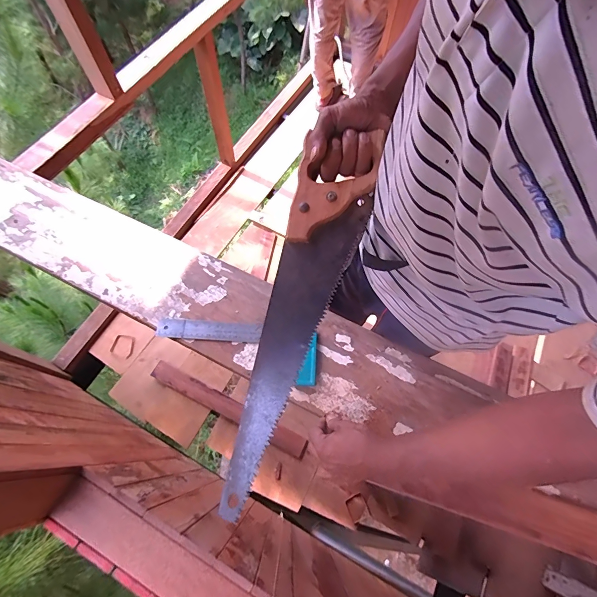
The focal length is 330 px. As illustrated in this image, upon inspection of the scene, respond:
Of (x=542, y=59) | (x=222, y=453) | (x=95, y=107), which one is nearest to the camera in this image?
(x=542, y=59)

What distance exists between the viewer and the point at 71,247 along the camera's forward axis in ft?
2.32

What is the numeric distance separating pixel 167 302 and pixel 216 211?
1.00 meters

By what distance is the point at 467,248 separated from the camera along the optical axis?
28.1 cm

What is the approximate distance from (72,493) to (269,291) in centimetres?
47.0

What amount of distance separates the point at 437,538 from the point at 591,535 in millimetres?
663

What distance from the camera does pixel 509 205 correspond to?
8.44 inches

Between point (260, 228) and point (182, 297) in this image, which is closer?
point (182, 297)

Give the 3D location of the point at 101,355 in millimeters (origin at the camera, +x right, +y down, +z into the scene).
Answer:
(-759, 221, 1285)

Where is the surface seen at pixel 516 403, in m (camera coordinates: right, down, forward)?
(0.231, 0.112, 0.354)

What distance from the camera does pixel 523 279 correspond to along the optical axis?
0.29 metres

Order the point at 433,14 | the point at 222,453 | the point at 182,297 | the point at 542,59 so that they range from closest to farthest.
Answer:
the point at 542,59 < the point at 433,14 < the point at 182,297 < the point at 222,453

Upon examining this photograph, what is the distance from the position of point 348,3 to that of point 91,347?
176.5 centimetres

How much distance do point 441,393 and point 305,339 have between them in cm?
32.5

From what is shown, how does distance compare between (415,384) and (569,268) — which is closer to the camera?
(569,268)

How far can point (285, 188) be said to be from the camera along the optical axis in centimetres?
159.3

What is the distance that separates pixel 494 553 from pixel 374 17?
6.785ft

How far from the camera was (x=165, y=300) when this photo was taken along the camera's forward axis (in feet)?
2.16

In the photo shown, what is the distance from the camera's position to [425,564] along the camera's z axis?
101.1cm

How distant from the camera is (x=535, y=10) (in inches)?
6.25

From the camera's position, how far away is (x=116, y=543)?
1.675 ft

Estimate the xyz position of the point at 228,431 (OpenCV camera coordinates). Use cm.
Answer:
(-24.6, 47.1, 117.8)
